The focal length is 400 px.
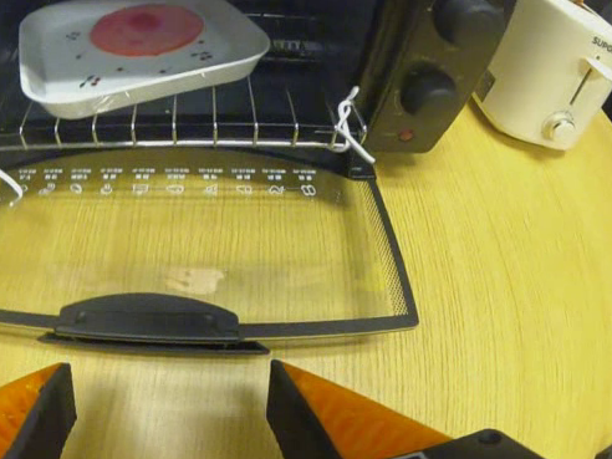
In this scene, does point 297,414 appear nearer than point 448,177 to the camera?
Yes

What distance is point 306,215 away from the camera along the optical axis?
254 millimetres

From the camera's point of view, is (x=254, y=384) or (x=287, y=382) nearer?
(x=287, y=382)

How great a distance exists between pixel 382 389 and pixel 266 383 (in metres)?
0.063

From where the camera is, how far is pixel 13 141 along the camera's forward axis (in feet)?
0.585

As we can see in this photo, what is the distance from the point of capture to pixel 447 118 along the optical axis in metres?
0.239

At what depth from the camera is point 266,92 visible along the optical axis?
26.2cm

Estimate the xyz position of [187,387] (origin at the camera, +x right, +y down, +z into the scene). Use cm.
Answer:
(-5.1, 8.8, 17.3)

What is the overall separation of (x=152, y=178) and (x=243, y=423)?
0.588 feet

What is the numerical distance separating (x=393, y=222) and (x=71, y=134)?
8.33 inches

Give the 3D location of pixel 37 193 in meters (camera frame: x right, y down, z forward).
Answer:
(-0.171, -0.026, 0.216)

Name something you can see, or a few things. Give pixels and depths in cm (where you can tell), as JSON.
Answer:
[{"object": "white square dish", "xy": [133, 52], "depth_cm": 19.4}, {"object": "light wooden table", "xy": [550, 276]}, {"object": "wire rack", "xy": [166, 123]}, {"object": "black toaster oven", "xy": [439, 52], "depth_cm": 19.6}, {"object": "white toaster", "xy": [550, 71]}, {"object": "dark handle", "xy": [147, 320], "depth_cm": 15.6}]

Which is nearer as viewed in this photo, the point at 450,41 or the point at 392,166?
the point at 450,41

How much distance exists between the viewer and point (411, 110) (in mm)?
228

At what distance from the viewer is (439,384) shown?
0.204 metres

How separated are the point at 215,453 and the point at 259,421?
2.7 cm

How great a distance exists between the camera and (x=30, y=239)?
0.640 feet

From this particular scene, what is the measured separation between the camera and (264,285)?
217 mm
